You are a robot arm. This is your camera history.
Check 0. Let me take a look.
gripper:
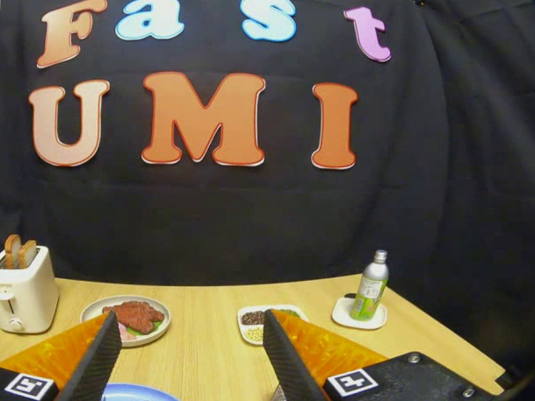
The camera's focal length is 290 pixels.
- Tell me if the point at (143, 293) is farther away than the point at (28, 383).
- yes
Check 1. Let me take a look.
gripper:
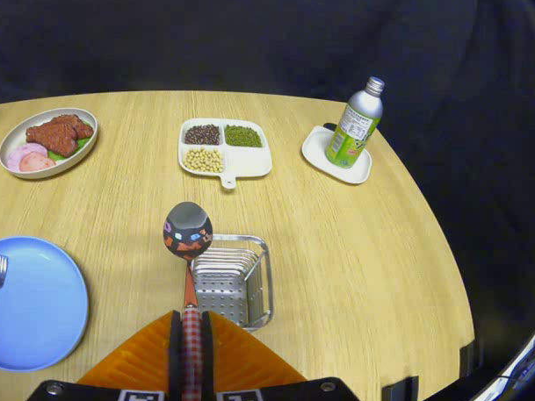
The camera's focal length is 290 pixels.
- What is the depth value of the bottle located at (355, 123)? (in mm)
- 411 mm
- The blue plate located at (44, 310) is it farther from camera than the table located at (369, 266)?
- no
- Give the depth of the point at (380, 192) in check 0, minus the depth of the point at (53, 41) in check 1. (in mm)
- 459 mm
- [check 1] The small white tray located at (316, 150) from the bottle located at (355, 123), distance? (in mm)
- 115 mm
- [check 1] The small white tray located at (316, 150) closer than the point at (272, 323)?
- no
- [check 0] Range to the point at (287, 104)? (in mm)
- 793 mm
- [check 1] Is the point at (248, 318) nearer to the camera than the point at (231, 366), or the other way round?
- the point at (231, 366)
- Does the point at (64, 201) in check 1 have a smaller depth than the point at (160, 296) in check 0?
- yes
